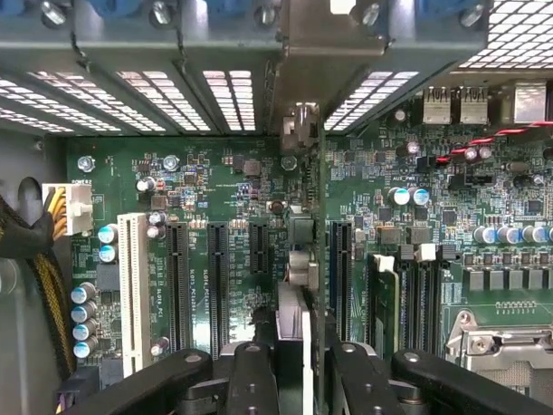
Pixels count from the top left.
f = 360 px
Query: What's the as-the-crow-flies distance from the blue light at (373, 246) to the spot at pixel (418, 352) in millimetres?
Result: not in this picture
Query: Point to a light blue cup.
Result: not in frame
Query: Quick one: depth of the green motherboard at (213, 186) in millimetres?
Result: 178
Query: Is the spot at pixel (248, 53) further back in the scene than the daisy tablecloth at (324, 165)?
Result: can't see any daisy tablecloth
